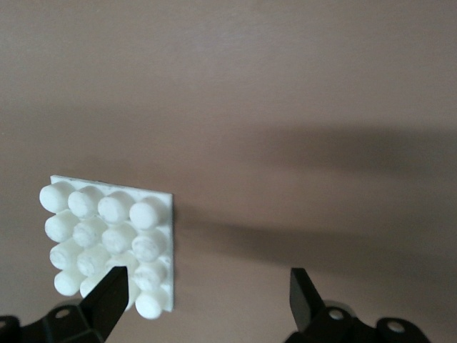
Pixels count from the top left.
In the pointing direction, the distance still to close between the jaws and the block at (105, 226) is 0.093 metres.
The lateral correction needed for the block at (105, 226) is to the left.
